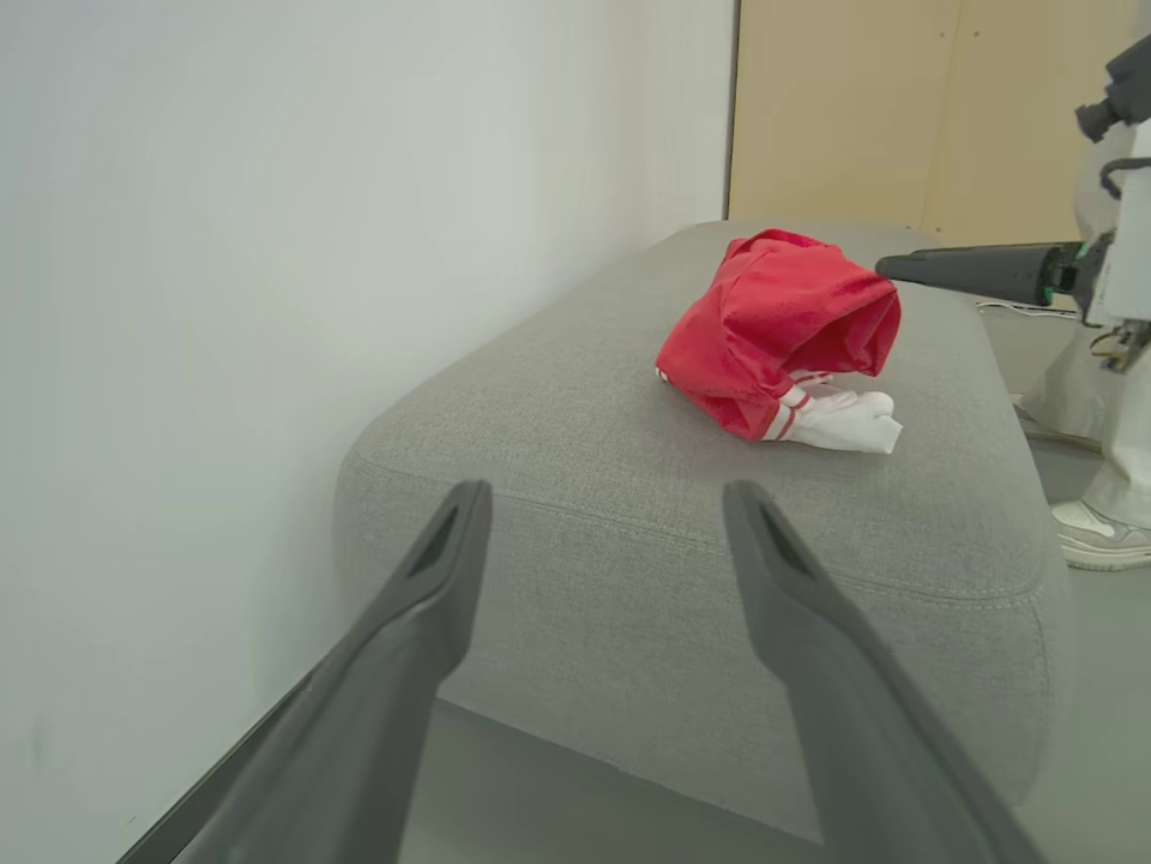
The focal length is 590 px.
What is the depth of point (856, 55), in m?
1.652
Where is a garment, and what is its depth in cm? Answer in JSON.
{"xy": [775, 325], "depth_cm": 34.5}
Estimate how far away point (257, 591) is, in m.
0.543
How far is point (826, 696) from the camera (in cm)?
6.9
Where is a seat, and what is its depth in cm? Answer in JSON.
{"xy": [572, 408], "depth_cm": 45.7}
